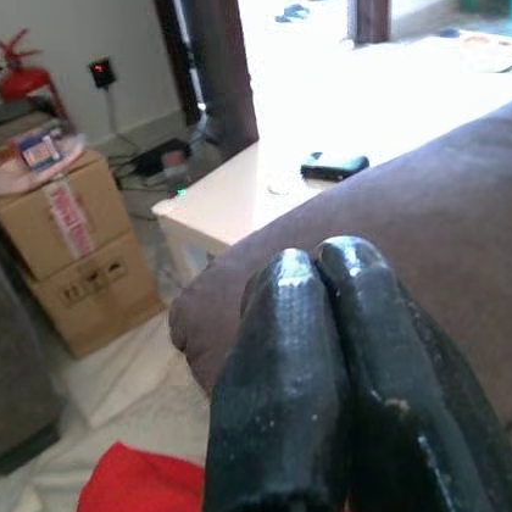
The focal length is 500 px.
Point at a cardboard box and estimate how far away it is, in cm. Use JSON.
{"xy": [103, 294], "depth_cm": 107.4}
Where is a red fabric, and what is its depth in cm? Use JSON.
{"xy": [140, 500], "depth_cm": 43.1}
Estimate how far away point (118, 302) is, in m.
1.108
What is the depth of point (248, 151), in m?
1.028
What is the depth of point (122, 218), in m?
1.032
